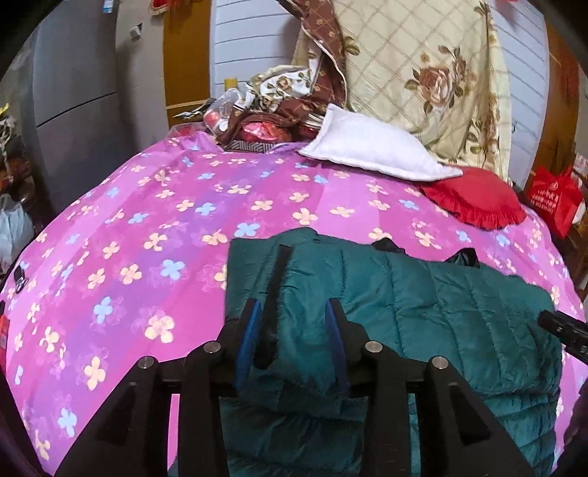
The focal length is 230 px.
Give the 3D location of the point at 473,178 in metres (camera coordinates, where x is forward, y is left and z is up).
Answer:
(0.436, -0.472, 0.177)

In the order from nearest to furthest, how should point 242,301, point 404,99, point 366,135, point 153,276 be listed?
point 242,301
point 153,276
point 366,135
point 404,99

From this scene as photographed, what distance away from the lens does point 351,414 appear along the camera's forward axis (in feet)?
0.425

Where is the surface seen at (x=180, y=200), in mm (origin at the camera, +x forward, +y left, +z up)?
(417, 233, 94)

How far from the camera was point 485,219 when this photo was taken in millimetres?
388

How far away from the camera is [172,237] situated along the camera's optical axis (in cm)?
33.0

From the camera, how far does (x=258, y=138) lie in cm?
70.8

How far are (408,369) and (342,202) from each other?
0.388 meters

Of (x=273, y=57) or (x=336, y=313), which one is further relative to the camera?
(x=273, y=57)

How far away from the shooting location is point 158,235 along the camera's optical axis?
33.3 centimetres

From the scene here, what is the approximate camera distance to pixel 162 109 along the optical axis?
1.044 m

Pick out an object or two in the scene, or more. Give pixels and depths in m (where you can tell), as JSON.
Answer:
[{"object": "black zipper strip", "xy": [278, 279]}, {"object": "pink floral bedsheet", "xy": [147, 220], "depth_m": 0.366}, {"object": "green quilted jacket", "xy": [423, 312]}, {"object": "grey cabinet", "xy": [74, 92]}, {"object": "red bag", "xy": [555, 198]}, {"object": "white pillow", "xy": [371, 150], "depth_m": 0.525}]

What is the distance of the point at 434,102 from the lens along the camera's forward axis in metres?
0.585

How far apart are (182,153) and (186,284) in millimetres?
494

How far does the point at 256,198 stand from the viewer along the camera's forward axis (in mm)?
425

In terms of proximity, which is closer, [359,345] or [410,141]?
[359,345]

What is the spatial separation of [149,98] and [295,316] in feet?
5.314

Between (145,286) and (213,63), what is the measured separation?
1.160 m
